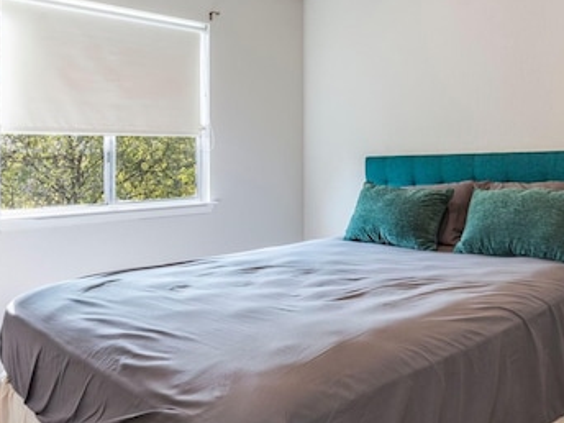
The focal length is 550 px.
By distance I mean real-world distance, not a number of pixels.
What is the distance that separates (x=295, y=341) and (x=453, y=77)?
95.3 inches

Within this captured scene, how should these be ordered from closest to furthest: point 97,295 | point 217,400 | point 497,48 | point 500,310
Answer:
point 217,400, point 500,310, point 97,295, point 497,48

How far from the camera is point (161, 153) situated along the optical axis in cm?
390

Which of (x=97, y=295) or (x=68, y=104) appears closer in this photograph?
(x=97, y=295)

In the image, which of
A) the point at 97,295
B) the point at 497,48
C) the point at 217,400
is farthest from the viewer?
the point at 497,48

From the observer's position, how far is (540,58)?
2.85m

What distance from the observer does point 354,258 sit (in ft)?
8.72

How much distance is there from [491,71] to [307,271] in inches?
67.6

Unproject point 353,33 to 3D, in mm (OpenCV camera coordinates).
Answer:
(534, -1330, 3990)

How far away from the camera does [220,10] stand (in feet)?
13.0

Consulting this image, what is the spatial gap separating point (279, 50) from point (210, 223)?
146cm

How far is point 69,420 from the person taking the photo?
1.63 m

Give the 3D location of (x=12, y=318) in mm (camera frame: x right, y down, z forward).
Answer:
(-921, 363, 2105)

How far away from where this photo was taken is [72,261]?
350 centimetres

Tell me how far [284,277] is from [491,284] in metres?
0.81

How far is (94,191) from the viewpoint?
12.0 ft

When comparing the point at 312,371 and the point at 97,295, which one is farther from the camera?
the point at 97,295

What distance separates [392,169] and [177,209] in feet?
4.87

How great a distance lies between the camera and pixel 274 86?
429cm

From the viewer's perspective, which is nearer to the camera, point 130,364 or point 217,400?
point 217,400

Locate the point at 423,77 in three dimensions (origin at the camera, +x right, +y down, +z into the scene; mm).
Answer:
(938, -884, 3498)

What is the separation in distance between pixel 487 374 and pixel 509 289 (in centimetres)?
43

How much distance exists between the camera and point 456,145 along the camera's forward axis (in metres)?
3.34
